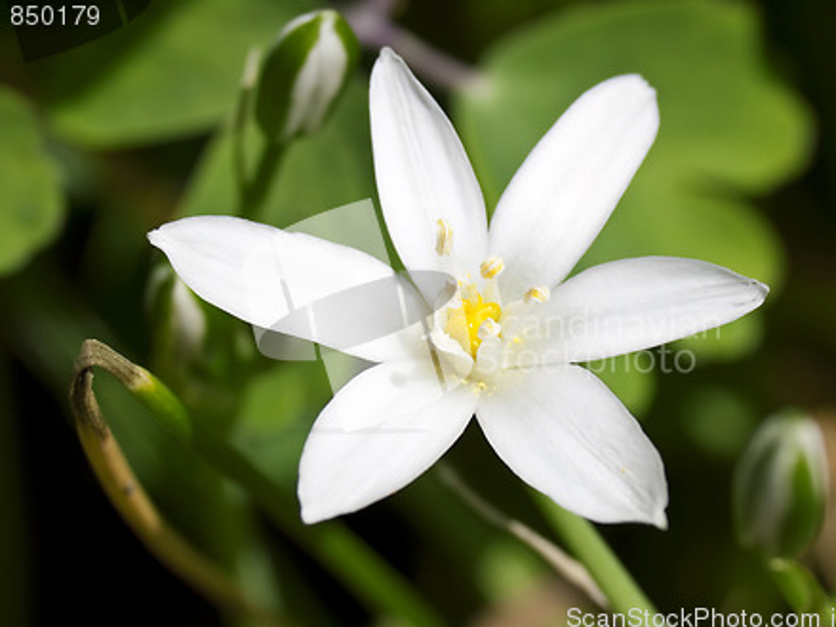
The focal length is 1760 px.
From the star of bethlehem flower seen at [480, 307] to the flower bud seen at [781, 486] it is 25 millimetres.
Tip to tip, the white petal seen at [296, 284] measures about 19 millimetres.
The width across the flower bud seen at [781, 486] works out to 6 millimetres.
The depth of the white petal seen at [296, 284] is 117 millimetres.
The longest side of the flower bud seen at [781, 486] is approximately 10 millimetres.
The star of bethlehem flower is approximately 39 millimetres in width.
